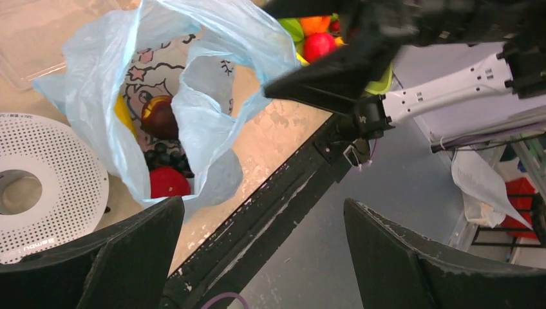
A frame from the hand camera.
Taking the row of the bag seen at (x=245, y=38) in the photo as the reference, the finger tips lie below it.
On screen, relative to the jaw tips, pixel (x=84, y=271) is lower.
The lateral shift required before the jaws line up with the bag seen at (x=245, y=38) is 0.7 in left.
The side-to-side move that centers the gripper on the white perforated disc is 11.5 in left.
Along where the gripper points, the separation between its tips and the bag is 5.8 in.
